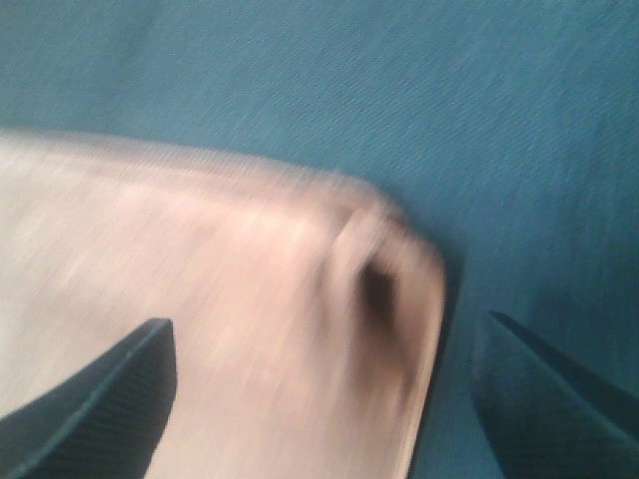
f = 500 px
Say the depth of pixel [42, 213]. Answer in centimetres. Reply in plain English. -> It's roughly 23.4 cm from the lens.
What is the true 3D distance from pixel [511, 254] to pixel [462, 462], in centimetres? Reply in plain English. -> Roughly 7.0 cm in a straight line.
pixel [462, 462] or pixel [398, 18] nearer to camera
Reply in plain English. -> Pixel [462, 462].
